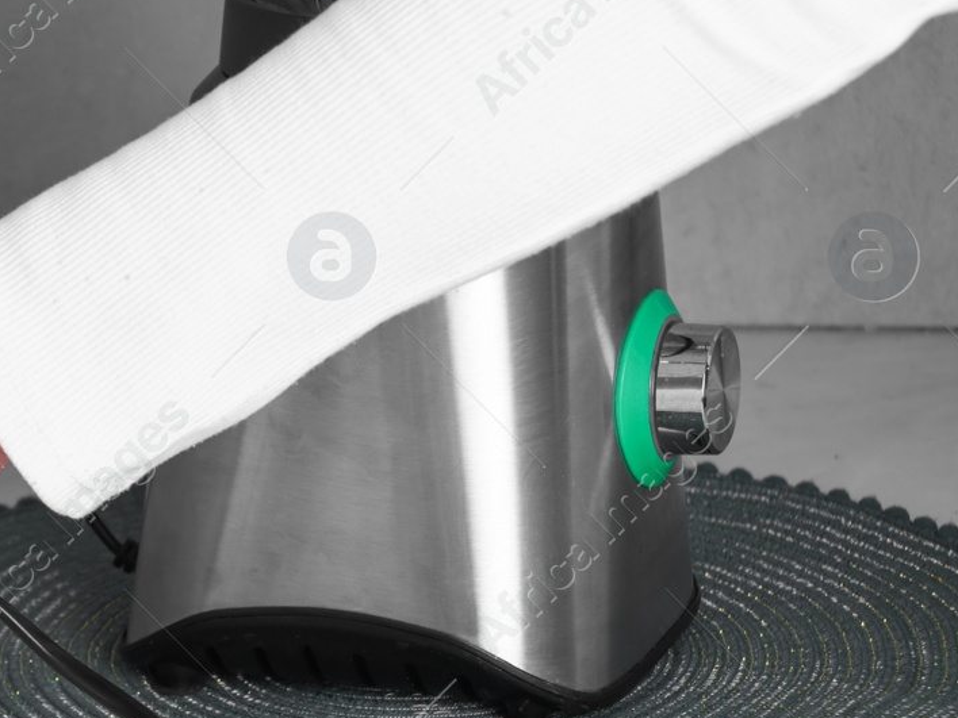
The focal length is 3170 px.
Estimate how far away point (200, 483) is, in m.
0.985
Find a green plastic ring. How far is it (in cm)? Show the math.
Position in the image: (643, 390)
Edges: (639, 482), (650, 294)
Apparent size = sqrt((650 - 639)^2 + (482 - 294)^2) = 188 px
Physical size ≈ 5.8 cm
Distance from the camera = focal length * physical size / apparent size = 3170 * 5.8 / 188 = 97.8 cm
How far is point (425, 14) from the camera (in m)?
0.771
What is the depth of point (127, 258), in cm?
78.6
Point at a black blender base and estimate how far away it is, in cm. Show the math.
Position in the image: (366, 661)
Edges: (127, 644), (639, 679)
Apparent size = sqrt((639 - 127)^2 + (679 - 644)^2) = 513 px
Physical size ≈ 16.0 cm
Distance from the camera = focal length * physical size / apparent size = 3170 * 16.0 / 513 = 98.9 cm
